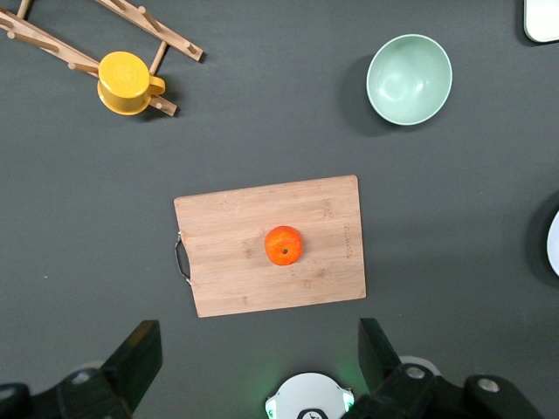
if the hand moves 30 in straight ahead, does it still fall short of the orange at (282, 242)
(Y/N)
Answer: N
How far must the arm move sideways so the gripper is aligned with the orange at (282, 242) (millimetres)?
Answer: right by 10 mm
